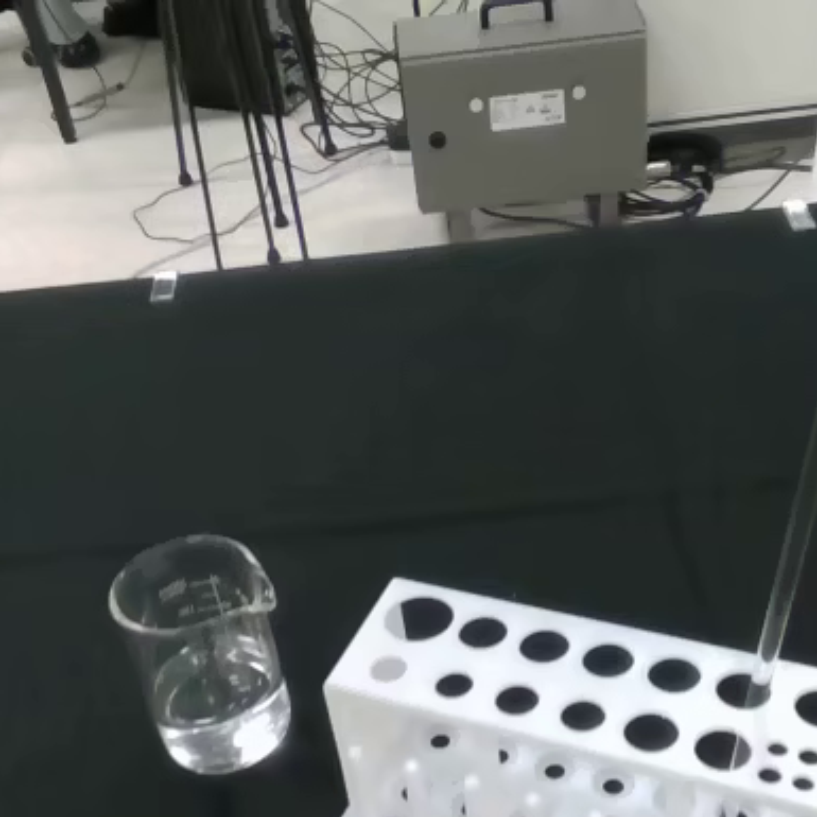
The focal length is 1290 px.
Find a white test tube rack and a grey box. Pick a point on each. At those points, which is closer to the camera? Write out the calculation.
White test tube rack: pixel (616, 798), depth ≈ 51.3 cm
Grey box: pixel (520, 107), depth ≈ 235.6 cm
Compare the depths: 51.3 < 235.6
Closer: white test tube rack
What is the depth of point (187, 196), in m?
2.858
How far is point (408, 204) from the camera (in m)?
2.702
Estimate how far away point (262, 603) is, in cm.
59.1
